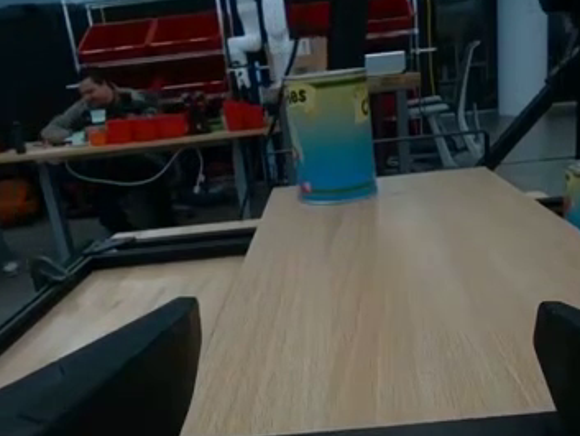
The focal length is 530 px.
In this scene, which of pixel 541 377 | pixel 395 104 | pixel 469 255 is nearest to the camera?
pixel 541 377

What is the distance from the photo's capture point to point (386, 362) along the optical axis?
195 mm

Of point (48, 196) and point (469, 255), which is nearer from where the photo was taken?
point (469, 255)

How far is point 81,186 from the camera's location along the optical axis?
3.763 metres

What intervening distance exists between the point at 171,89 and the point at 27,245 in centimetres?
163.8

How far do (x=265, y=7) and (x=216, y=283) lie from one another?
237.5 centimetres

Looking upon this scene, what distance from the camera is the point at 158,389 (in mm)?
84

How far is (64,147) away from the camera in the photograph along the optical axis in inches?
138.70

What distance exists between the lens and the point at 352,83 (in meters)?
0.404

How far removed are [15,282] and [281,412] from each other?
3.927 metres

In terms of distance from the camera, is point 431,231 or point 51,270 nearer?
point 431,231

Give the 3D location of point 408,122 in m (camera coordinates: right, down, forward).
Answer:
(0.703, -0.562, 3.122)

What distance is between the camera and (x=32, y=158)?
11.167 feet

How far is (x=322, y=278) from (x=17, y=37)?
16.117 feet

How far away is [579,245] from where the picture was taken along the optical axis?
0.910 ft

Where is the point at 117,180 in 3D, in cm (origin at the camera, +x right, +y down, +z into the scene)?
(-113.0, -24.6, 361.9)

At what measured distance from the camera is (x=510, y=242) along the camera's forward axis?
30.1cm

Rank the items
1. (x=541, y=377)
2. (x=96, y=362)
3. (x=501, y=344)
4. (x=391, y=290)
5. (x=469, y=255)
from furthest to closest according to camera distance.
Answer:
(x=469, y=255)
(x=391, y=290)
(x=501, y=344)
(x=541, y=377)
(x=96, y=362)

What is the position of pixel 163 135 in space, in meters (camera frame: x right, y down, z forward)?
(-0.783, -0.511, 3.420)

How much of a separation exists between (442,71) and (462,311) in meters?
4.592

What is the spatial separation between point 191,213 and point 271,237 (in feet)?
11.304

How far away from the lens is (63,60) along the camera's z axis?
4.443 meters

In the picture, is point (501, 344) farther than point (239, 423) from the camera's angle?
Yes
